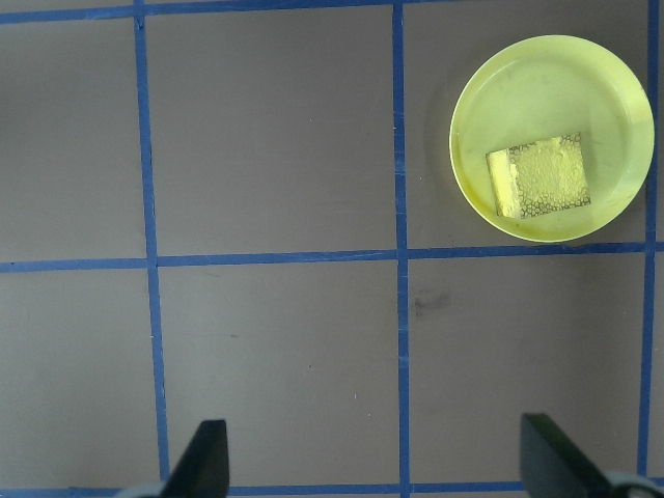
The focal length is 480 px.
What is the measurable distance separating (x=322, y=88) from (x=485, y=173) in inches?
6.76

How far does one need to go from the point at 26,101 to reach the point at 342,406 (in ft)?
1.387

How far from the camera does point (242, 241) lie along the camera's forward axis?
1.516 ft

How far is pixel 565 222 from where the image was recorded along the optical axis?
44.6cm

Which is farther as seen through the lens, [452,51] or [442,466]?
[442,466]

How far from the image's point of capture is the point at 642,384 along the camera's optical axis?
468mm

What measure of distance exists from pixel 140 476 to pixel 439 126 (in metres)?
0.458

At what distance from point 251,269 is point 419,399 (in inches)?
8.24

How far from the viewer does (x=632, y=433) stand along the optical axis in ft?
1.553

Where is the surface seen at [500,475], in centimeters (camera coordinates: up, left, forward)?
(-22.8, -16.5, 48.0)

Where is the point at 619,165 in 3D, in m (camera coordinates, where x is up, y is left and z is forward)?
(0.077, -0.264, 0.446)

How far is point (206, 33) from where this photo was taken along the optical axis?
444 mm

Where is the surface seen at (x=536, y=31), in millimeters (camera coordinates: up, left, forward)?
(199, -184, 439)

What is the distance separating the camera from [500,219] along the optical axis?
1.461ft

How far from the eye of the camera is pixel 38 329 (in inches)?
18.66

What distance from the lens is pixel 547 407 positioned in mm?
472

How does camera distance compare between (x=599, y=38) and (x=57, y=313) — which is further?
(x=57, y=313)

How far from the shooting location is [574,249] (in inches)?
17.99

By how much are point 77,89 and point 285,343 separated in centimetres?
31.2

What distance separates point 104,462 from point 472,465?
372mm
